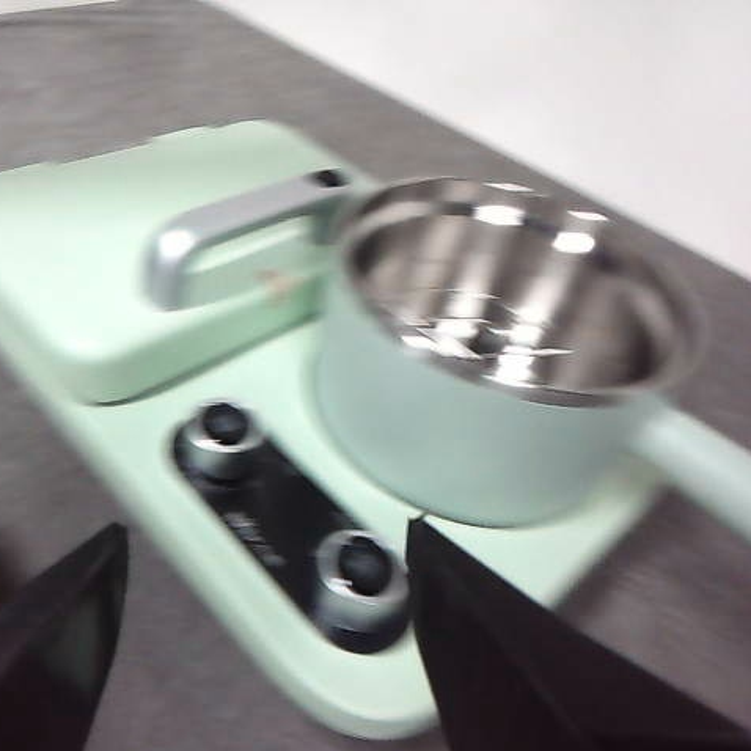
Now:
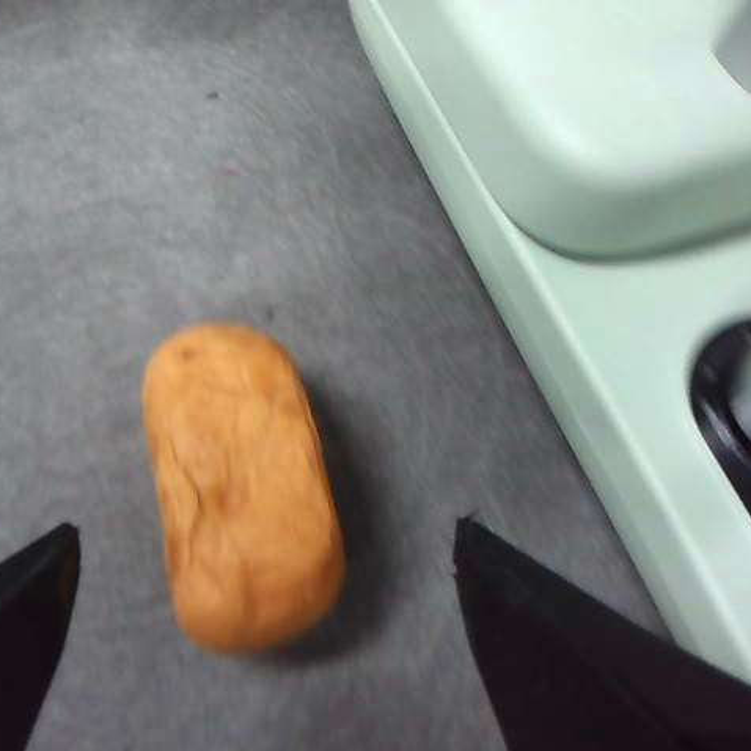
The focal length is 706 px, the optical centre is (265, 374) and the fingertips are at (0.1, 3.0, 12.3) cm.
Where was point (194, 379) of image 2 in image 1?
out of view
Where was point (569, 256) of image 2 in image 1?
[107, 405]
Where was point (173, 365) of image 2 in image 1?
out of view
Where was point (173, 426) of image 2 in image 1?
out of view
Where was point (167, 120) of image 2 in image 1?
out of view
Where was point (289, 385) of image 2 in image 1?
out of view
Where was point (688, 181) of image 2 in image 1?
[139, 354]
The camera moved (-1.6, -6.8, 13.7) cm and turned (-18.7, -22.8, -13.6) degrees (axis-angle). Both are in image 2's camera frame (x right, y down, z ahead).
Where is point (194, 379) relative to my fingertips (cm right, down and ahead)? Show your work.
Same point in image 1: out of view, so can't triangulate
Estimated depth ≈ 19.0 cm
Right of the camera = (x - centre x) * depth / focal length = (194 - 265) * 19.0 / 706 = -1.9 cm
Down from the camera = (y - centre y) * depth / focal length = (379 - 374) * 19.0 / 706 = 0.1 cm
From the fingertips = (right, down, depth) - fingertips = (-1.9, 0.1, 19.0) - (0.1, 3.0, 12.3) = (-2.0, -2.9, 6.7) cm
Between the fingers? no
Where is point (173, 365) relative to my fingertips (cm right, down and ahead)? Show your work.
Same point in image 1: out of view, so can't triangulate
Estimated depth ≈ 19.4 cm
Right of the camera = (x - centre x) * depth / focal length = (173 - 265) * 19.4 / 706 = -2.5 cm
Down from the camera = (y - centre y) * depth / focal length = (365 - 374) * 19.4 / 706 = -0.2 cm
From the fingertips = (right, down, depth) - fingertips = (-2.5, -0.2, 19.4) - (0.1, 3.0, 12.3) = (-2.6, -3.2, 7.1) cm
Between the fingers? no
